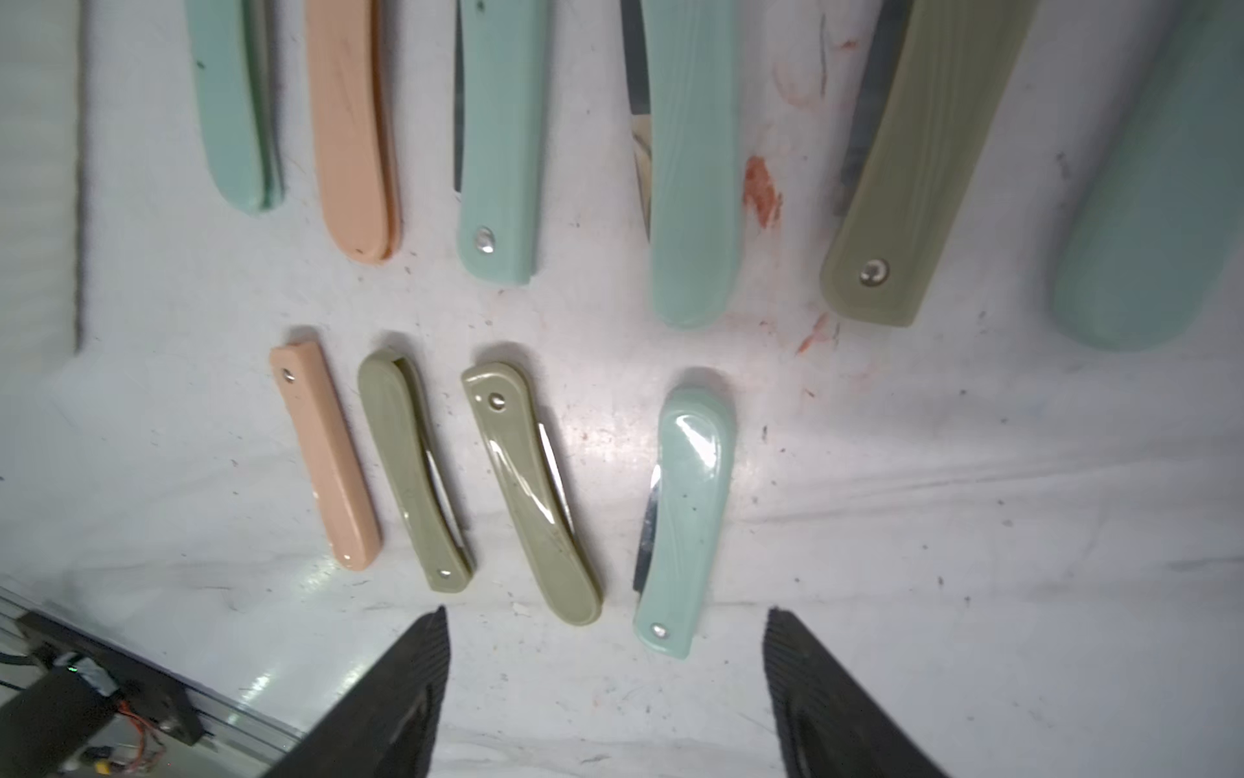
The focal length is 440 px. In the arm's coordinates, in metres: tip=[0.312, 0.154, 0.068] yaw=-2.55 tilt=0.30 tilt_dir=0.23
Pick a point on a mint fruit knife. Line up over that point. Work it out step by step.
Mint fruit knife: pixel (690, 504)
Spot straight below the gripper: (651, 500)
Gap right in the image ≈ 0.012 m
Gap up in the image ≈ 0.005 m
Image right, in the arm's axes = (cos(yaw), sin(yaw)) = (cos(-2.55), sin(-2.55)) = (-0.830, -0.558)
Image up, in the arm's axes = (-sin(yaw), cos(yaw)) = (0.558, -0.830)
Move = gap right × image right + gap up × image up = 0.012 × (-0.830, -0.558) + 0.005 × (0.558, -0.830) = (-0.007, -0.011) m
Goal = tip + move = (0.312, 0.154) + (-0.007, -0.011) = (0.305, 0.143) m
Length of the move = √((-0.007)² + (-0.011)²) = 0.013 m
Lined up before moving (within 0.02 m)? 0.013 < 0.02, so yes
